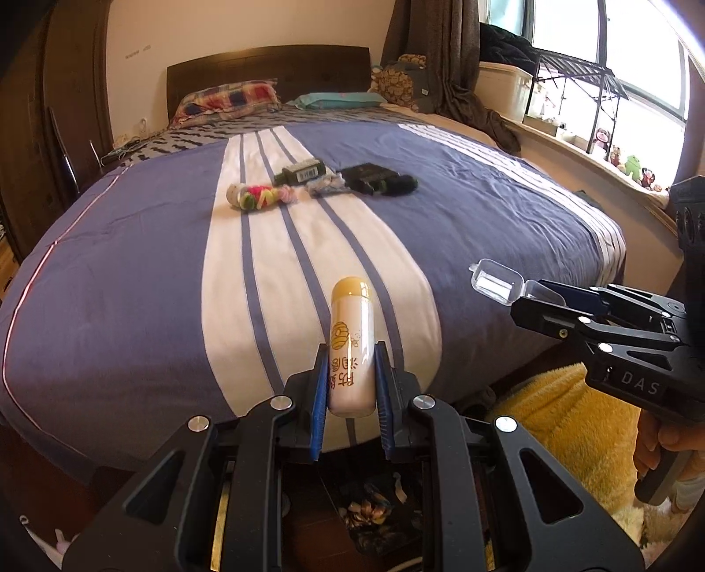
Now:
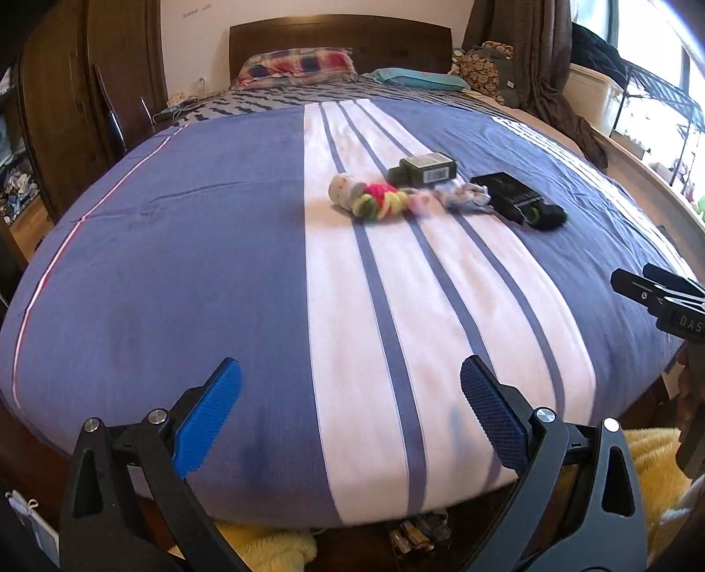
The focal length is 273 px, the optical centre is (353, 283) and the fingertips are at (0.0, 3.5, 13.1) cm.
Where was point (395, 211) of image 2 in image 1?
[269, 201]
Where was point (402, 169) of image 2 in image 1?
[282, 175]
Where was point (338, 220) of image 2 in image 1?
[232, 214]
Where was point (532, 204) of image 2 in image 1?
[382, 179]
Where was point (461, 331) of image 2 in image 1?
[296, 258]
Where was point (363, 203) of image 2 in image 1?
[245, 199]
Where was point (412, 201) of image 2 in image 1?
[280, 193]
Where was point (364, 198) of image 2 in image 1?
[245, 196]
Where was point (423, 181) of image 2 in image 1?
[297, 181]
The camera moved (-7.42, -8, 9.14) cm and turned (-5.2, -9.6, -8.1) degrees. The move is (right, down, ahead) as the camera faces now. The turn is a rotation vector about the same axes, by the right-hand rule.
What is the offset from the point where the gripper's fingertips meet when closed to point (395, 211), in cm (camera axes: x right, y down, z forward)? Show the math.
Match in image 1: (269, 201)
Lens distortion: too large to triangulate
Estimated depth ≈ 24.1 cm
Right of the camera ≈ 3.8 cm
Down from the camera ≈ -6.7 cm
From the fingertips = (right, down, depth) - fingertips = (3.8, -6.7, 24.1) - (0.0, 3.5, 13.1) = (3.8, -10.2, 11.0) cm
Is that point where the fingertips would close? no
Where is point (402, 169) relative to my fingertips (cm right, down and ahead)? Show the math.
Match in image 1: (282, 175)
Lens distortion: too large to triangulate
Estimated depth ≈ 28.6 cm
Right of the camera ≈ 5.5 cm
Down from the camera ≈ -13.0 cm
From the fingertips = (right, down, depth) - fingertips = (5.5, -13.0, 28.6) - (0.0, 3.5, 13.1) = (5.5, -16.5, 15.5) cm
Is that point where the fingertips would close? no
